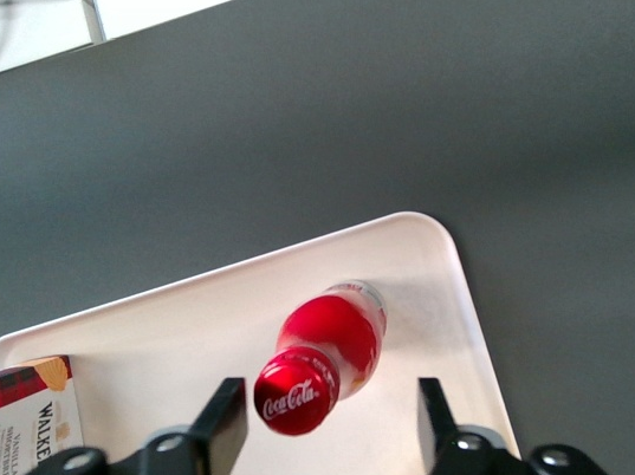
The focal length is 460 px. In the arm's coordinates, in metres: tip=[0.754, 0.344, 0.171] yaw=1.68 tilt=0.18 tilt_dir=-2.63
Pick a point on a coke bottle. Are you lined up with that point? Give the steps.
Coke bottle: pixel (286, 389)
Going straight down, the gripper lands at: (325, 398)
Gap right in the picture ≈ -0.013 m
Gap up in the picture ≈ 0.003 m
Picture right, in the arm's axes = (cos(yaw), sin(yaw)) = (cos(1.68), sin(1.68)) = (-0.109, 0.994)
Picture up, in the arm's axes = (-sin(yaw), cos(yaw)) = (-0.994, -0.109)
Move = gap right × picture right + gap up × picture up = -0.013 × (-0.109, 0.994) + 0.003 × (-0.994, -0.109) = (-0.002, -0.013) m
New position = tip + move = (0.754, 0.344) + (-0.002, -0.013) = (0.752, 0.331) m
Length of the move = √((-0.002)² + (-0.013)²) = 0.013 m
Lined up (within 0.02 m)? 0.013 < 0.02, so yes
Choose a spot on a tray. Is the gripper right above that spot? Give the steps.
Tray: pixel (153, 352)
Going straight down, the gripper lands at: (325, 398)
Gap right in the picture ≈ -0.158 m
Gap up in the picture ≈ -0.021 m (measured parallel to the ground, though from here the point appears above the landing spot)
Picture right, in the arm's axes = (cos(yaw), sin(yaw)) = (cos(1.68), sin(1.68)) = (-0.109, 0.994)
Picture up, in the arm's axes = (-sin(yaw), cos(yaw)) = (-0.994, -0.109)
Move = gap right × picture right + gap up × picture up = -0.158 × (-0.109, 0.994) + (-0.021) × (-0.994, -0.109) = (0.038, -0.155) m
New position = tip + move = (0.754, 0.344) + (0.038, -0.155) = (0.792, 0.189) m
Length of the move = √(0.038² + (-0.155)²) = 0.160 m
Lined up (within 0.02 m)? 0.160 ≥ 0.02, so no
